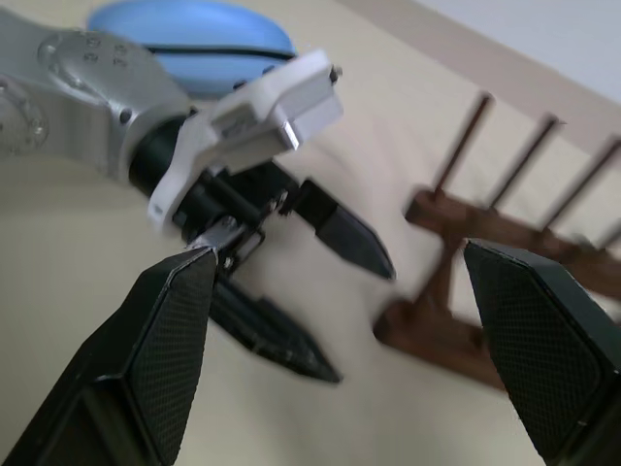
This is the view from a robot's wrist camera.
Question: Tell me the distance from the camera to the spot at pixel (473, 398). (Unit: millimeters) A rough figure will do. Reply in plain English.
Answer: The depth of the spot at pixel (473, 398) is 192mm.

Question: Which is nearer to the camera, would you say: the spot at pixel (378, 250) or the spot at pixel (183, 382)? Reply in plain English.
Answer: Of the two, the spot at pixel (378, 250) and the spot at pixel (183, 382), the one nearest the camera is the spot at pixel (183, 382).

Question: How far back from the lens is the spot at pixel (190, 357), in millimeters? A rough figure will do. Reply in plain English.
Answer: Along the camera's viewing axis, the spot at pixel (190, 357) is 83mm out.

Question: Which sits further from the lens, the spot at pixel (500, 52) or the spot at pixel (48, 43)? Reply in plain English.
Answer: Of the two, the spot at pixel (48, 43) and the spot at pixel (500, 52), the farther is the spot at pixel (500, 52).

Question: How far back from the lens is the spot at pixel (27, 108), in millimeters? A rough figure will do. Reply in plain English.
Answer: The spot at pixel (27, 108) sits 166mm from the camera.

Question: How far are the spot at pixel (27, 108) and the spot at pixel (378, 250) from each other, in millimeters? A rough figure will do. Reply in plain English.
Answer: Going straight from the spot at pixel (27, 108) to the spot at pixel (378, 250) covers 180mm.

